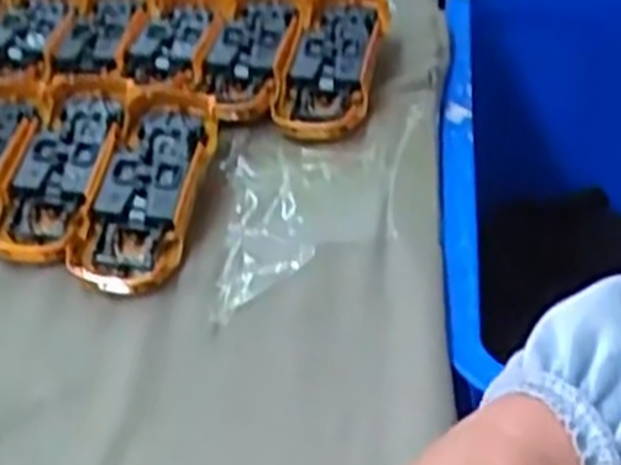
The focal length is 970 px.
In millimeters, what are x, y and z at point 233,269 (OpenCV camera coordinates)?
(-39, 19, 493)

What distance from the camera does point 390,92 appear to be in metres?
0.60

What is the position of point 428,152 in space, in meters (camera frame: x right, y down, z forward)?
(0.070, -0.047, 0.572)

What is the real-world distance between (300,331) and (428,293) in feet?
0.22

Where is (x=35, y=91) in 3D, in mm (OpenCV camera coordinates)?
(-167, -86, 582)

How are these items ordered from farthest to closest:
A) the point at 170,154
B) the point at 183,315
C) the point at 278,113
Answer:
the point at 278,113, the point at 170,154, the point at 183,315

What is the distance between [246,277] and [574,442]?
228 millimetres

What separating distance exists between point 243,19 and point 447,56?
0.14 meters

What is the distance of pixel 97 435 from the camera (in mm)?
419

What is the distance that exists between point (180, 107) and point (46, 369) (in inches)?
6.87

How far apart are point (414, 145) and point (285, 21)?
13.3 centimetres

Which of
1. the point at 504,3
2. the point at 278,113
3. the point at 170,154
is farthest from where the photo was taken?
the point at 504,3

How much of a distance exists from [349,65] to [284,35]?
0.183ft

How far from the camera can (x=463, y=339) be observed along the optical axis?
1.506 ft

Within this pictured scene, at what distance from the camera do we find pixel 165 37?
2.068 ft

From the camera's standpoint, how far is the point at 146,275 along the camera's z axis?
48.2 cm

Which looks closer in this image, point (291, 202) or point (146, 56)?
point (291, 202)

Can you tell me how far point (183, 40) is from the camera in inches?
24.61

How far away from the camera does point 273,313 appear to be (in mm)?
474

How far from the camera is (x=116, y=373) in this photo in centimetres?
44.3

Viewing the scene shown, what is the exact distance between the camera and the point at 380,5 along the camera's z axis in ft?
2.08

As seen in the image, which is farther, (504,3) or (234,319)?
(504,3)

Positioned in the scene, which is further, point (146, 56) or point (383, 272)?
point (146, 56)
